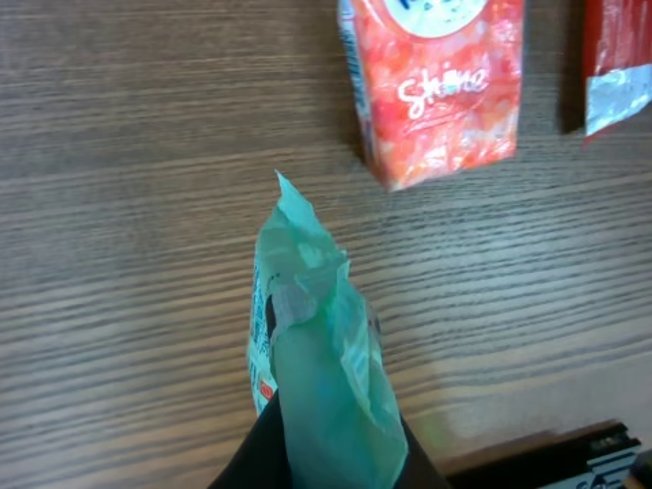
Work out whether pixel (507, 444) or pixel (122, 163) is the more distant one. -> Pixel (507, 444) is further.
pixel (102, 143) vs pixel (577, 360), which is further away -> Pixel (577, 360) is further away.
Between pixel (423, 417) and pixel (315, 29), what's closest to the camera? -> It's pixel (315, 29).
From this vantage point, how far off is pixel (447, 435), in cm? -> About 29.5 centimetres from the camera.
